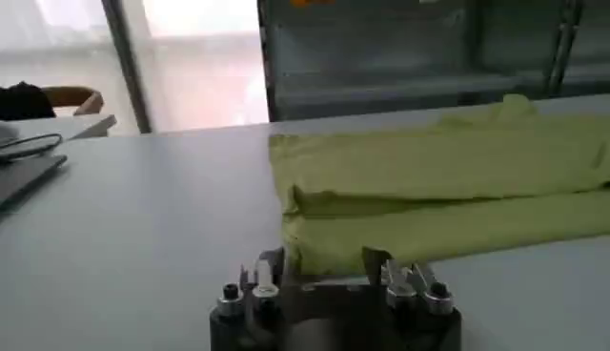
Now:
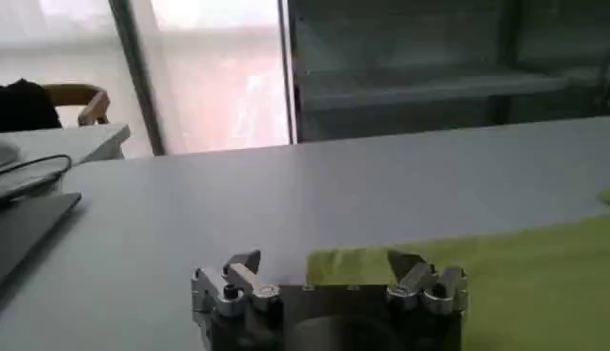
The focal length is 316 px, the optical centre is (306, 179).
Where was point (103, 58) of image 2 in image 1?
[99, 62]
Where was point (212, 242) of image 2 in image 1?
[161, 183]
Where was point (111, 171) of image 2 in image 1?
[98, 146]
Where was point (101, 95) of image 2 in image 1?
[95, 97]
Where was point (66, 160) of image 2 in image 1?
[57, 138]
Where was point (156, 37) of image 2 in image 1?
[149, 43]
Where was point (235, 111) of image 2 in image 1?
[223, 111]
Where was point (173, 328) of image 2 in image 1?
[121, 225]
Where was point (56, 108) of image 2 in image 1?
[54, 107]
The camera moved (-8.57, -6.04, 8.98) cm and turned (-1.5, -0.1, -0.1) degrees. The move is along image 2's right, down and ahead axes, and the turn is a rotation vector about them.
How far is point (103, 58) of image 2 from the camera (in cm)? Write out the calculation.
Same point in image 1: (99, 62)
Lens distortion: small
Corrected for the turn = (99, 62) rotated by (1.5, 0.1, 0.1) degrees = (98, 52)
Shift in y = 52 − 58 = -6 px, too small to triangulate
Depth by eye ≈ 144.9 cm
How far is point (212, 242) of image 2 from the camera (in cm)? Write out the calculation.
Same point in image 1: (161, 183)
Lens distortion: small
Corrected for the turn = (161, 183) rotated by (1.5, 0.1, 0.1) degrees = (162, 174)
Shift in y = 174 − 242 = -68 px
Pixels from centre = 174 − 179 = -5 px
Depth = (focal length × move down − pixels from centre × move ahead) ÷ shift = (316 × (-6.04) − (-5) × 8.98) ÷ (-68) = (-1908.64 − (-44.9)) ÷ (-68) = -1863.74 ÷ (-68) = 27.4 cm
